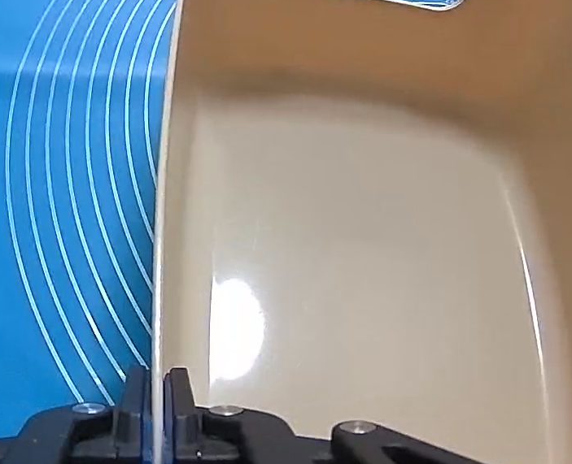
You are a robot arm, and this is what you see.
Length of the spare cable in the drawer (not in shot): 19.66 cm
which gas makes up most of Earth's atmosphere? Nitrogen makes up most of Earth's atmosphere.
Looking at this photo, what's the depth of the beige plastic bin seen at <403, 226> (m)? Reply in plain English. From where the picture was taken, the beige plastic bin seen at <403, 226> is about 0.294 m away.
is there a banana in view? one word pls No
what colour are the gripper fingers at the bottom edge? The gripper fingers are black.
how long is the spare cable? The spare cable is 19.66 cm long.
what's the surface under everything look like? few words Blue with thin white curved lines
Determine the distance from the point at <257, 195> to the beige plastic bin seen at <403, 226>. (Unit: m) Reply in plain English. distance from the point at <257, 195> to the beige plastic bin seen at <403, 226> is roughly 0.074 m
